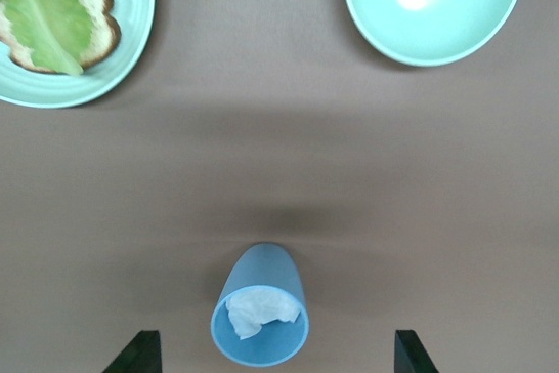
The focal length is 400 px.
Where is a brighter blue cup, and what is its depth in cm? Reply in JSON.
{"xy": [265, 265], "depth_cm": 35.5}
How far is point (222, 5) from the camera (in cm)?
33.8
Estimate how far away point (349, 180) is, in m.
0.393
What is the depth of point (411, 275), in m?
0.430
